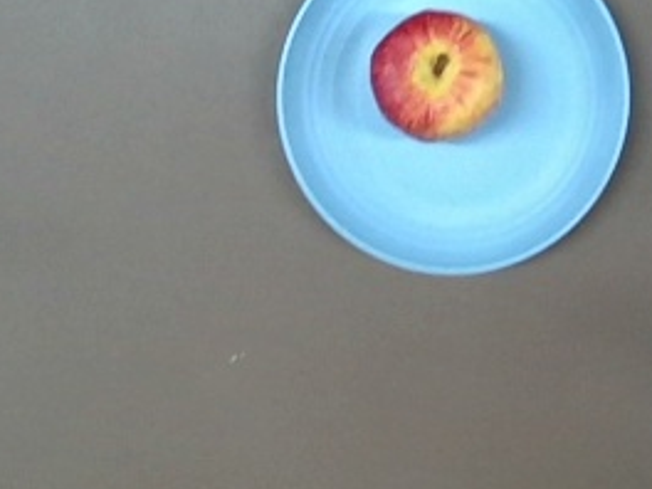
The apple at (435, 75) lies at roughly 49.6 cm from the camera.
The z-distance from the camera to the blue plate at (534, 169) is 54.8 cm.
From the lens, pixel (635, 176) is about 54.6 cm away.
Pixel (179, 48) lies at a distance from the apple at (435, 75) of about 17.2 cm.
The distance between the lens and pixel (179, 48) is 58.3 cm.
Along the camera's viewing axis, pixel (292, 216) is 59.1 cm out.
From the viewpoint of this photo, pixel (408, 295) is 58.7 cm away.
